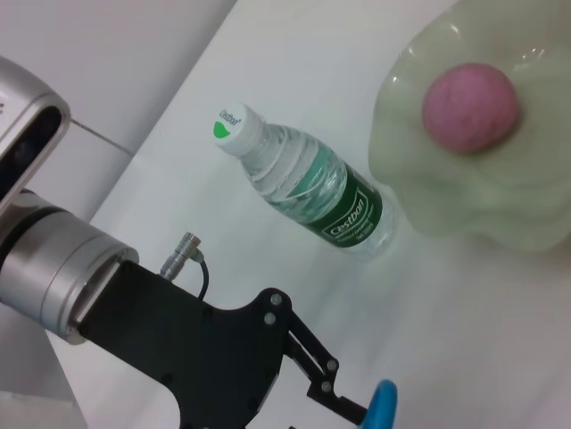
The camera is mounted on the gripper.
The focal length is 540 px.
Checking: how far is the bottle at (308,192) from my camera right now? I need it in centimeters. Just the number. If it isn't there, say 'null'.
37.2
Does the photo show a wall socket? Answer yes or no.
no
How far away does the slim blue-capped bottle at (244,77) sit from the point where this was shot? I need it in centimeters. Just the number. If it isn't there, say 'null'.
null
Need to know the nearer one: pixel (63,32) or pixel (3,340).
pixel (63,32)
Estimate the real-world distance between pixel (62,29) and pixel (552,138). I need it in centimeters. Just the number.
57.0
